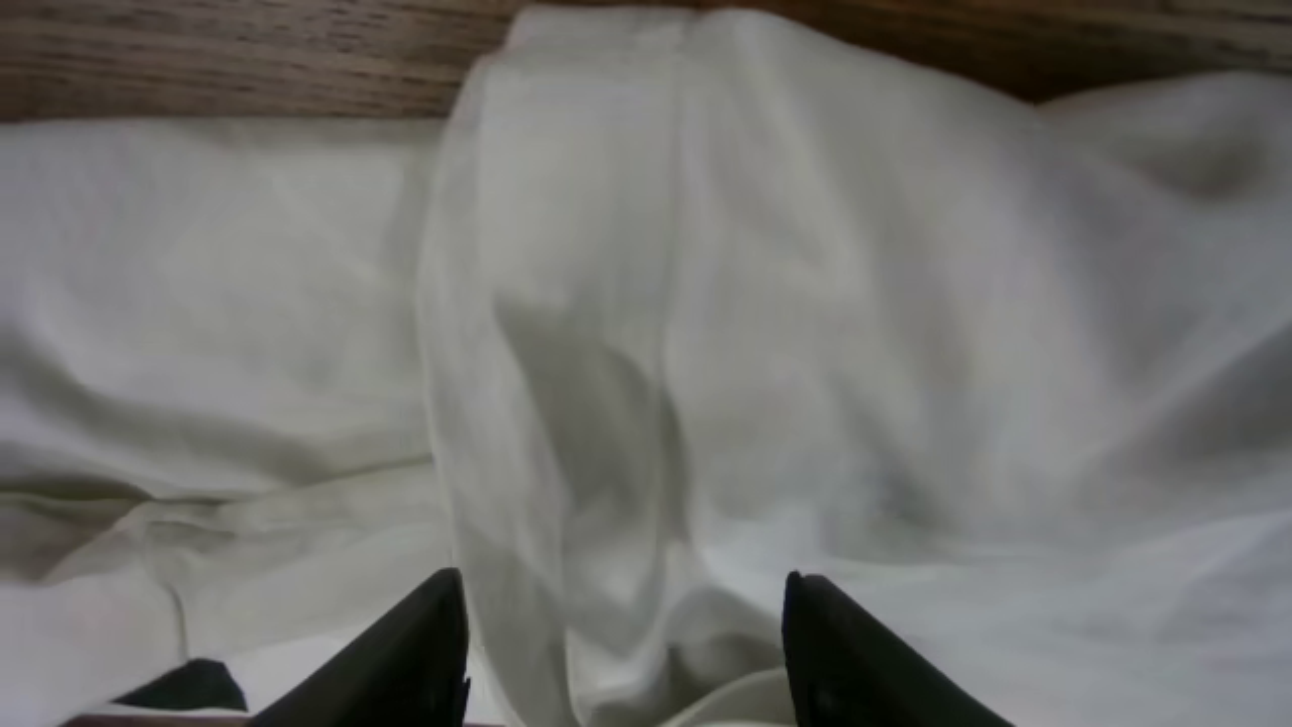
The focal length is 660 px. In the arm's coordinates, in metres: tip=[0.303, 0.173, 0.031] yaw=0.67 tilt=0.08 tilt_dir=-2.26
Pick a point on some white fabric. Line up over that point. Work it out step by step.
White fabric: pixel (858, 312)
Where the gripper would land: (650, 497)
Error right in the picture ≈ 0.030 m
Error up in the picture ≈ 0.038 m
Picture right, in the arm's axes = (cos(yaw), sin(yaw)) = (cos(0.67), sin(0.67)) = (0.784, 0.621)
Picture up, in the arm's axes = (-sin(yaw), cos(yaw)) = (-0.621, 0.784)
Move = error right × picture right + error up × picture up = 0.030 × (0.784, 0.621) + 0.038 × (-0.621, 0.784) = (0.000, 0.048) m
Goal = tip + move = (0.303, 0.173) + (0.000, 0.048) = (0.303, 0.221) m
Length of the move = √(0.000² + 0.048²) = 0.048 m
Lined up to begin with (within 0.02 m)? 0.048 ≥ 0.02, so no
